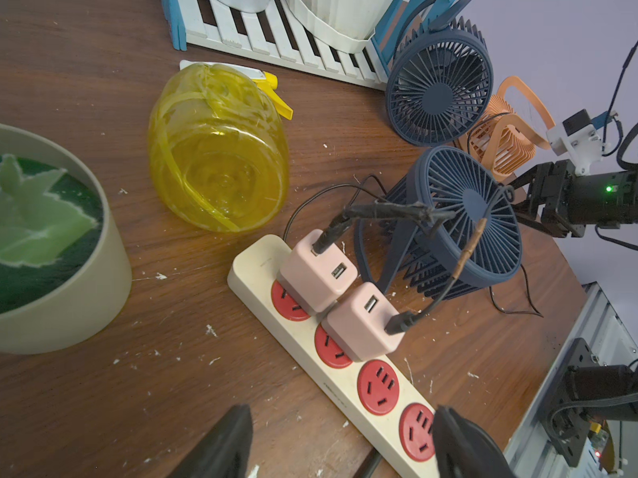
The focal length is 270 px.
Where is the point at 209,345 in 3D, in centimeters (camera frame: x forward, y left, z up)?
(20.1, 8.0, -7.4)

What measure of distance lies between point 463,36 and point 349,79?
0.486 ft

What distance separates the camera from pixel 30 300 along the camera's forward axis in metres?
0.126

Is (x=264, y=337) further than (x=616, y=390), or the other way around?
(x=616, y=390)

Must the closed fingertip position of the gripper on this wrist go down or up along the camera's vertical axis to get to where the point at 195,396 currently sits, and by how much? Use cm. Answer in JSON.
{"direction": "down", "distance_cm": 4.3}

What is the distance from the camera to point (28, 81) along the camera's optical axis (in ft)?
0.791

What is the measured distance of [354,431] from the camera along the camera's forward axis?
8.21 inches

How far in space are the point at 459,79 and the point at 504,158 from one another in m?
0.187

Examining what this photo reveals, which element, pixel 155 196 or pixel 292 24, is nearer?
pixel 155 196

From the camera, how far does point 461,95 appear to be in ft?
1.130

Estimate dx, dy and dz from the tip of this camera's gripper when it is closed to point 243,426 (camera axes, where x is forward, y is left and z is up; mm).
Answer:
(-8, 31, 2)

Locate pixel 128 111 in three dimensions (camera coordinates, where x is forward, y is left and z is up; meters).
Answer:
(0.262, 0.169, 0.105)

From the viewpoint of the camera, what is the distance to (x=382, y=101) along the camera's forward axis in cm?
42.7

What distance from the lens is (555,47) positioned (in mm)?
483

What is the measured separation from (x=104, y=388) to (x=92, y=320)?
0.043 m

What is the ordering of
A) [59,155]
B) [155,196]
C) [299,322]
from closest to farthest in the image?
[59,155] < [299,322] < [155,196]

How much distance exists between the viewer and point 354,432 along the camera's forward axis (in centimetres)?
20.9

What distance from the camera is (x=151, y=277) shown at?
0.207 m

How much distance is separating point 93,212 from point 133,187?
0.088 metres

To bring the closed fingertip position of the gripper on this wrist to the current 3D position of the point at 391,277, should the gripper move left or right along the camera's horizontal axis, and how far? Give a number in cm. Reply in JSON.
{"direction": "right", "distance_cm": 5.8}

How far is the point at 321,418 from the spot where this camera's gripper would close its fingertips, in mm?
135

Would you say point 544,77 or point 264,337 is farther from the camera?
point 544,77

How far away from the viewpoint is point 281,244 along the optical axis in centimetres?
21.8

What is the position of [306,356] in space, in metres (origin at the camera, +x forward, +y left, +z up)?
(0.194, 0.008, -0.081)

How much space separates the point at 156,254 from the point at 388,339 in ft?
0.596

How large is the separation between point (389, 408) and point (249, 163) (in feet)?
0.628

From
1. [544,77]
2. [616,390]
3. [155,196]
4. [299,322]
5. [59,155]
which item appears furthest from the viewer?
[544,77]
